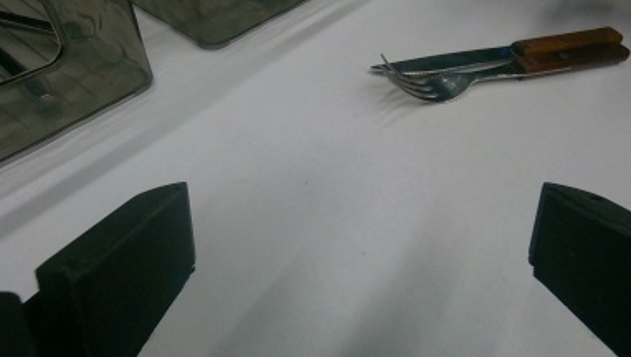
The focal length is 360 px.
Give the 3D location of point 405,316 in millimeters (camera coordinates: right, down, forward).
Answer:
(32, 49, 127)

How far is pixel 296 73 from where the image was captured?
0.204 metres

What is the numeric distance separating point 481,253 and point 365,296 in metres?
0.054

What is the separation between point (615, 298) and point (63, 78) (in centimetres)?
19.0

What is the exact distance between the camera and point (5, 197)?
0.141 m

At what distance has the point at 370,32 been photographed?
23.8cm

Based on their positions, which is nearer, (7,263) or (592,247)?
(592,247)

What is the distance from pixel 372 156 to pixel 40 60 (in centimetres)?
14.3

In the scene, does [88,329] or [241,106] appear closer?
[88,329]

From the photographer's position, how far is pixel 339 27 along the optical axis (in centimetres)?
23.7

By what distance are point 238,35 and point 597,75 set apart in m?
0.241

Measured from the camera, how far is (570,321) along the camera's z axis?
131mm

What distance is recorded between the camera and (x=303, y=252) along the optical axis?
5.45 inches

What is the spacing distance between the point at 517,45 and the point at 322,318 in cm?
21.6

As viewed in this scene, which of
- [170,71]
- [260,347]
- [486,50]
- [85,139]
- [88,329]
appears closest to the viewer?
[88,329]

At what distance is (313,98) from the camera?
192mm

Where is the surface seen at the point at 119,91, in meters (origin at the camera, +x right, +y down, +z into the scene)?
(-0.093, -0.041, 0.172)

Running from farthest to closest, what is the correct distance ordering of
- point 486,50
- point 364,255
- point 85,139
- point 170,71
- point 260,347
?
point 486,50
point 170,71
point 85,139
point 364,255
point 260,347

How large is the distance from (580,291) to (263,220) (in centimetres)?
10.6

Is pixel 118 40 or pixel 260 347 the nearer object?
pixel 260 347

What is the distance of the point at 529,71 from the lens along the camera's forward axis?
0.715ft

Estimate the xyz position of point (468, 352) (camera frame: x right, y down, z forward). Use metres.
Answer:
(0.053, 0.060, 0.122)

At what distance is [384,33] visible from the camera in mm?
238
